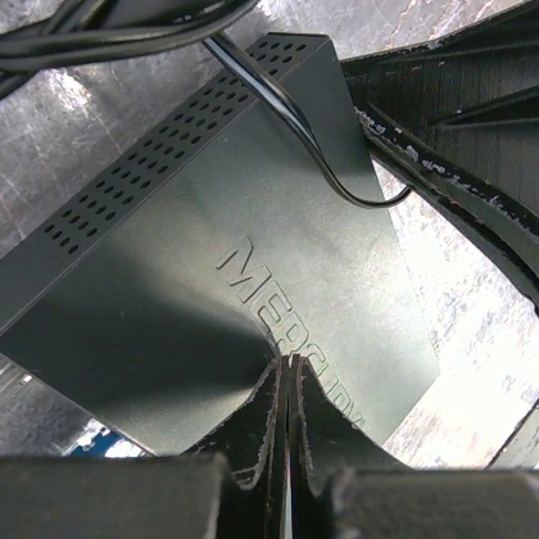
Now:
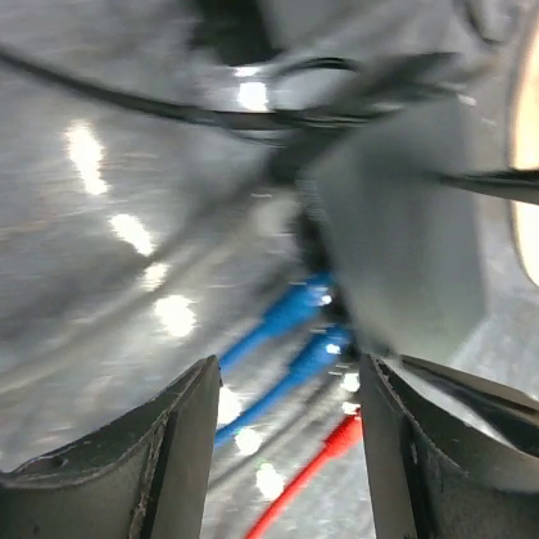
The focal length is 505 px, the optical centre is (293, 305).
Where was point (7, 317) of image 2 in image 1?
out of view
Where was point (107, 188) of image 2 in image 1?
out of view
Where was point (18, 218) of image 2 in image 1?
out of view
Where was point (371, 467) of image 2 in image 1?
on the gripper
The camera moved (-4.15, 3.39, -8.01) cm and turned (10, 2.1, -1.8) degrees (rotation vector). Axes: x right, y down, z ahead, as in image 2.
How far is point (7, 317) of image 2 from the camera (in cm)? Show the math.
Match in image 1: out of view, so can't triangulate
Depth by eye ≈ 14.8 cm
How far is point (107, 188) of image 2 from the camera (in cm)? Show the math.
Match in image 1: out of view, so can't triangulate
Depth by eye ≈ 15.6 cm
